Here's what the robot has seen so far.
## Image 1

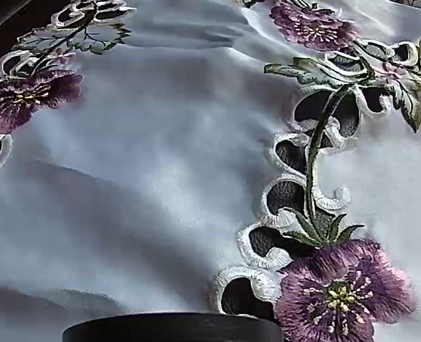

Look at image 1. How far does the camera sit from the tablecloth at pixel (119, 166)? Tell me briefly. Close to 0.171 m.
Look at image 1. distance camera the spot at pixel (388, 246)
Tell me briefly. About 0.153 m.
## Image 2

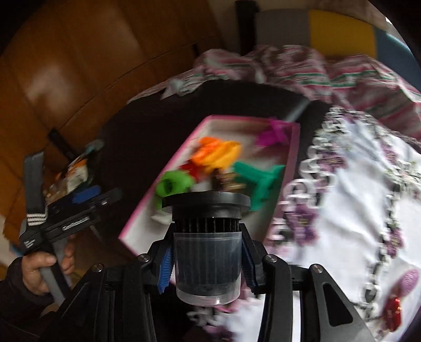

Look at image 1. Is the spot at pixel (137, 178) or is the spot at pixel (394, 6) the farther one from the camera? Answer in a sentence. I think the spot at pixel (394, 6).
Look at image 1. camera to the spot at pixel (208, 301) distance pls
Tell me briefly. About 0.131 m.
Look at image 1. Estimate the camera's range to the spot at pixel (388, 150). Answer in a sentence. The spot at pixel (388, 150) sits about 0.190 m away.
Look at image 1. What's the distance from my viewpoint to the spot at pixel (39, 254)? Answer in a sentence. It's 0.140 m away.
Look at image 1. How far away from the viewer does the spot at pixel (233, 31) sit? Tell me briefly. About 0.243 m.
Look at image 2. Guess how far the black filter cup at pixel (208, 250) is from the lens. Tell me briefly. About 0.082 m from the camera.
